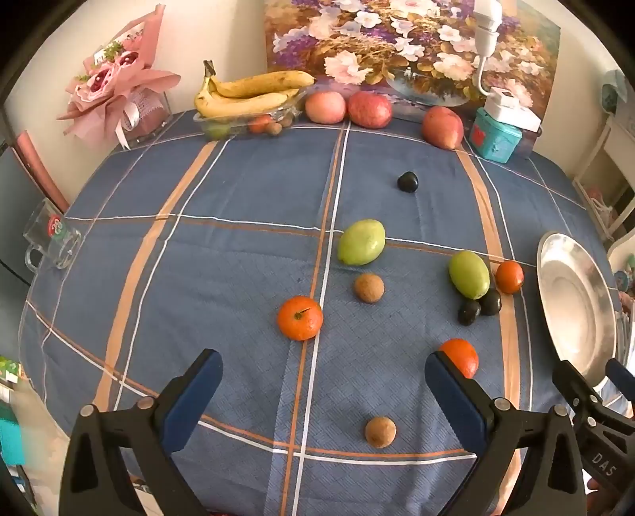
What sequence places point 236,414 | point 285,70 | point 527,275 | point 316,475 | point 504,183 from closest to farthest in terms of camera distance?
point 316,475 < point 236,414 < point 527,275 < point 504,183 < point 285,70

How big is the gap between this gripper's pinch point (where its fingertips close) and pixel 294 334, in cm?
6.3

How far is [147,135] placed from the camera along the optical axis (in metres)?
0.408

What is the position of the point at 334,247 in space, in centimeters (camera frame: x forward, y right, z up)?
(24.8, 1.4, 3.1)

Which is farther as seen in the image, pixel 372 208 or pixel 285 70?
pixel 285 70

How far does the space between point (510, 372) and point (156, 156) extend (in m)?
0.650

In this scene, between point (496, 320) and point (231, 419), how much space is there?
274 millimetres

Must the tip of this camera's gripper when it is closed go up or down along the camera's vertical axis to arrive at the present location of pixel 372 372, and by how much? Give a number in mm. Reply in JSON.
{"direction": "down", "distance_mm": 44}

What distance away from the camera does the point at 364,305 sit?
22.0 centimetres

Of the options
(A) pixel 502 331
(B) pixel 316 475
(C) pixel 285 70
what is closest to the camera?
(B) pixel 316 475

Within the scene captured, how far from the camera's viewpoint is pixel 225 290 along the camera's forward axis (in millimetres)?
228

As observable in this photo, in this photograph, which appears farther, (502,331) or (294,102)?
(294,102)

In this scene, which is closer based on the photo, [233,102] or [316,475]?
[316,475]

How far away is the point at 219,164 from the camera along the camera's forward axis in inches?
12.71

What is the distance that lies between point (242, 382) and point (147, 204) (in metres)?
0.304

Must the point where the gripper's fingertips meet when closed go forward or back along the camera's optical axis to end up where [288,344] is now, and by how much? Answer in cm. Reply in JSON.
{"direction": "forward", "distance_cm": 7.4}

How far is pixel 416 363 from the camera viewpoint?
0.194 metres

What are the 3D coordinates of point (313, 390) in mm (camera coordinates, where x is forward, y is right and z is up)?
(186, -6, -92)

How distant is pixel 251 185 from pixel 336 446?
1.004 feet

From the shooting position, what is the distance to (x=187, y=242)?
256 millimetres

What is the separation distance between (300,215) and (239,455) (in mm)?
251

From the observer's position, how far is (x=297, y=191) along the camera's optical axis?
0.286 meters

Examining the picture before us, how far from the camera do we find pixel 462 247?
0.812 feet

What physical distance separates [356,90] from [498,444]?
511 millimetres

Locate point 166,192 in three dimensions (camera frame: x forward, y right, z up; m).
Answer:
(0.302, -0.237, 0.132)

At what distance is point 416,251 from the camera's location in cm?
24.6

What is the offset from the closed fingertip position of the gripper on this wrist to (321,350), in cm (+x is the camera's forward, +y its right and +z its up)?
(7.1, 0.1, -2.6)
